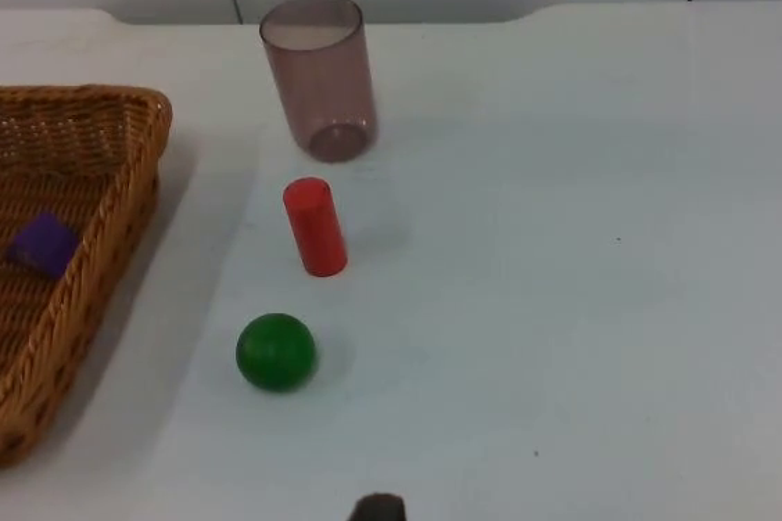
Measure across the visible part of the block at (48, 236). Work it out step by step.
Actual span: about 3.6 cm
Opposite edges: (33, 267), (57, 218)
Span in the image = sqrt((57 - 33)^2 + (267 - 218)^2) = 55 px
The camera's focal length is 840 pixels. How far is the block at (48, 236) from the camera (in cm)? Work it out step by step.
Distance = focal length * actual span / span in the image = 840 * 3.6 / 55 = 55.0 cm
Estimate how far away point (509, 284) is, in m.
0.53
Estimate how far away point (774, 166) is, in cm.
58.3
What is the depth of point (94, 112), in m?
0.60
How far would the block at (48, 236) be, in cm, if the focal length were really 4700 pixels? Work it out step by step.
Distance = focal length * actual span / span in the image = 4700 * 3.6 / 55 = 307.6 cm
